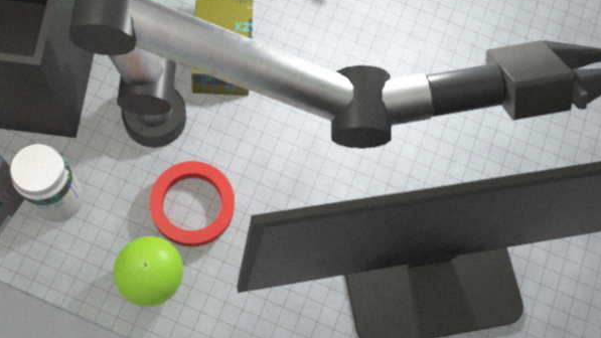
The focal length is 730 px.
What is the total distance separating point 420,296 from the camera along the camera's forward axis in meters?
0.933

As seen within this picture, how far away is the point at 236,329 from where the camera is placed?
903 mm

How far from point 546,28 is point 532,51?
34.4 centimetres

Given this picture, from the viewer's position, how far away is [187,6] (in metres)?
1.035

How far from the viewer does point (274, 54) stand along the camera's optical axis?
72.9 cm

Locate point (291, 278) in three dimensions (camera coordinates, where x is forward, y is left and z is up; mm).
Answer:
(769, 10, -115)

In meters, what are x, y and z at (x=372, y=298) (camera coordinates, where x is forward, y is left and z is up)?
(0.925, -0.091, -0.163)

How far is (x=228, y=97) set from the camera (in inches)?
39.31

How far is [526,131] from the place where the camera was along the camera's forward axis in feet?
3.394

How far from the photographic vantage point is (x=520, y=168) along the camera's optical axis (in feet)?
3.333

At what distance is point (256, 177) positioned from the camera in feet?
3.173

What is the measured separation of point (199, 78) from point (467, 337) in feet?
1.567
